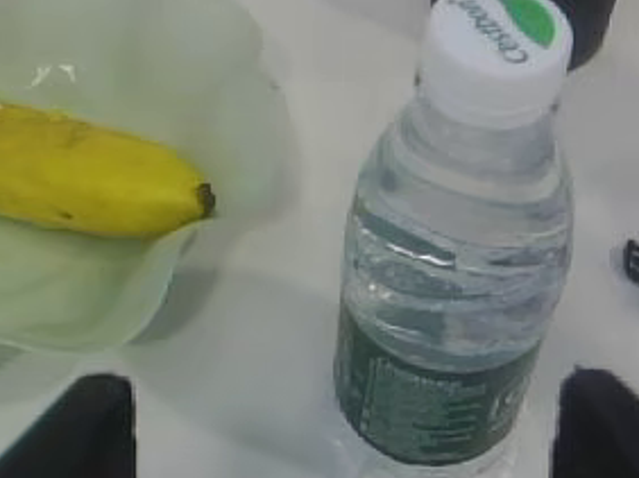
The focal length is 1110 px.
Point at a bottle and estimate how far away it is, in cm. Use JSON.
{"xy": [461, 223], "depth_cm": 26.0}
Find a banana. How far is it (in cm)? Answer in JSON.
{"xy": [53, 171], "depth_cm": 38.4}
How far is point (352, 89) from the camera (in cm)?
47.2
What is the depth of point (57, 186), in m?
0.38
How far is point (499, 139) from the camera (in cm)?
24.5
